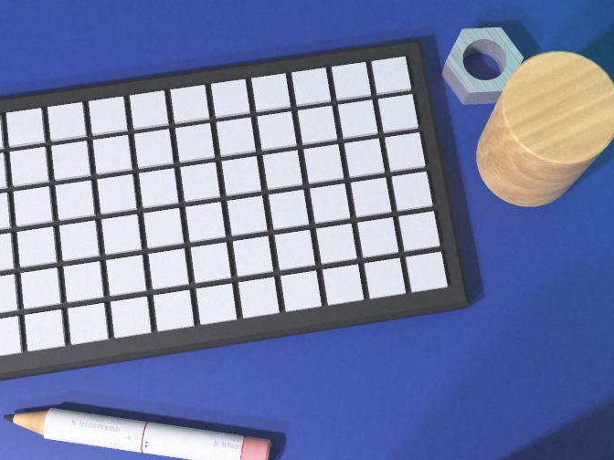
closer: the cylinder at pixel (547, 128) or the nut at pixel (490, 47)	The cylinder
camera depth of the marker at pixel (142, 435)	444 mm
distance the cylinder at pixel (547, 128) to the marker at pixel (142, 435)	217 mm
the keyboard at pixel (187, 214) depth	462 mm
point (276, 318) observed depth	454 mm
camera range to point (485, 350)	463 mm
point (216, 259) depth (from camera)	457 mm
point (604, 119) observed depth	410 mm
